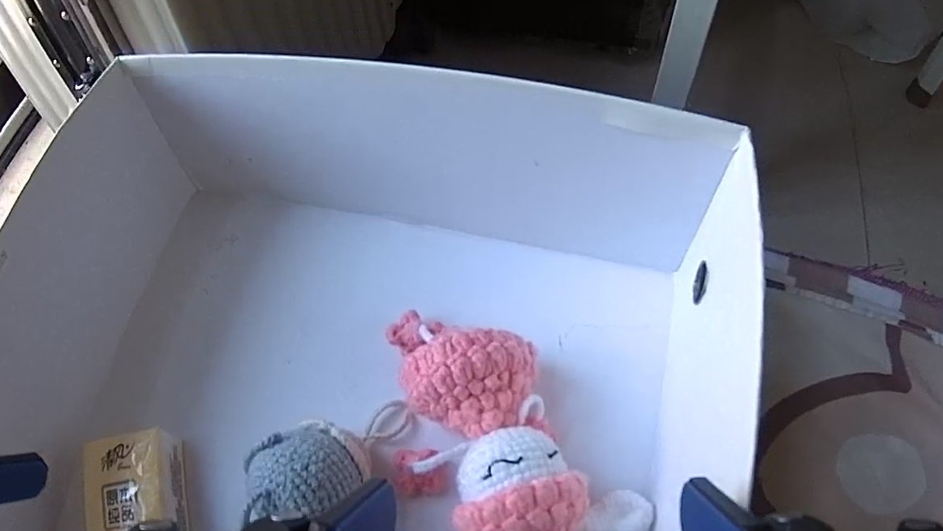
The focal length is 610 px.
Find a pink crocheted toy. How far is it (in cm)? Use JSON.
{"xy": [470, 377], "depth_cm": 24.2}
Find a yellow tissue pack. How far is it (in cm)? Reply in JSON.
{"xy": [135, 490], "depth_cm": 22.8}
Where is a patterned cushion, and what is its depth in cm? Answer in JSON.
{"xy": [880, 425], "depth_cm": 29.0}
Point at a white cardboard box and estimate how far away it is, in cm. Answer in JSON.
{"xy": [84, 198], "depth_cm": 23.2}
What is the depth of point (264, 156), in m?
0.286
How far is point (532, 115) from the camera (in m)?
0.231
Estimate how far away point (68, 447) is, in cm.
24.6
